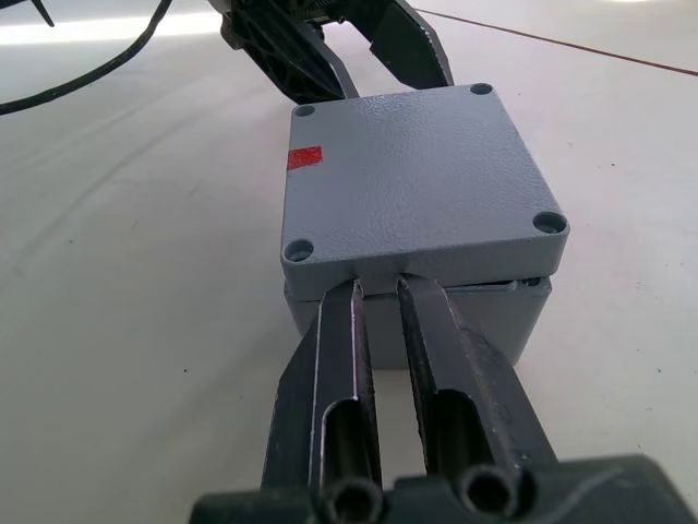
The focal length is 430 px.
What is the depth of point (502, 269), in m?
0.102
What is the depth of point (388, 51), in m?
0.196
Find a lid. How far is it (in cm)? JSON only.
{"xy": [414, 181], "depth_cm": 11.4}
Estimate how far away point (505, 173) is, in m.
0.112
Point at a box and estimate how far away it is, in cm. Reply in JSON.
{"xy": [486, 317], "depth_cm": 11.4}
